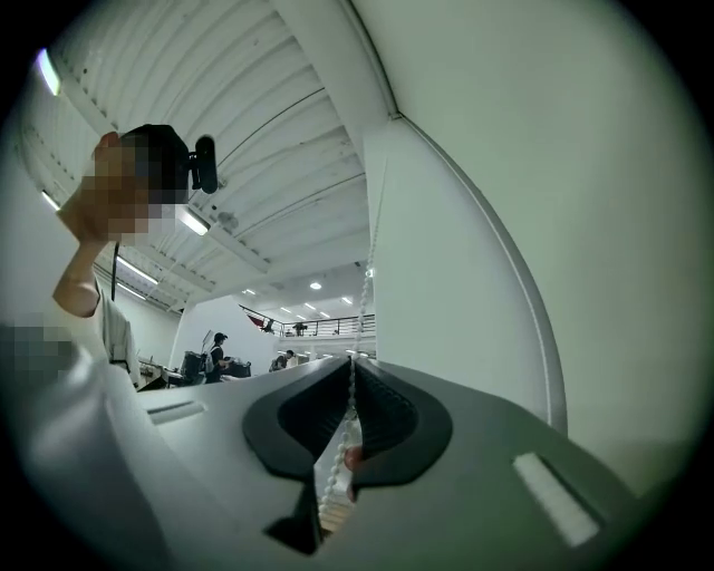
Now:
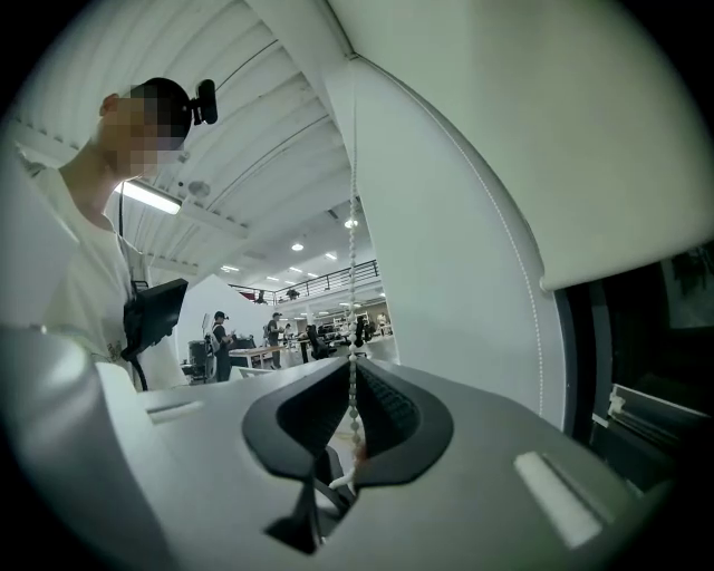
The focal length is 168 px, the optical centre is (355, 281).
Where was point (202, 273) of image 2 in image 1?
[217, 292]
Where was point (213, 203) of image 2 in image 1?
[241, 234]
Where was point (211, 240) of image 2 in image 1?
[233, 264]
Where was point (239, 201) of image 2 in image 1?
[266, 237]
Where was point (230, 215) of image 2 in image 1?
[255, 248]
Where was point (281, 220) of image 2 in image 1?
[303, 263]
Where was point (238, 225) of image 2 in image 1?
[261, 259]
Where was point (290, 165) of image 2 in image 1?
[320, 214]
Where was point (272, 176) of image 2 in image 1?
[302, 221]
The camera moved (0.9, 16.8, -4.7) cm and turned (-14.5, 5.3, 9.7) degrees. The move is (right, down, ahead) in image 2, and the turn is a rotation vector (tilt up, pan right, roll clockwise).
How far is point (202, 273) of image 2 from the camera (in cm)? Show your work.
Same point in image 1: (217, 292)
Lens distortion: too large to triangulate
Depth by eye ~ 254.0 cm
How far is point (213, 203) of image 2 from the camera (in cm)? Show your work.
Same point in image 1: (241, 234)
Lens distortion: too large to triangulate
Depth by eye ~ 151.7 cm
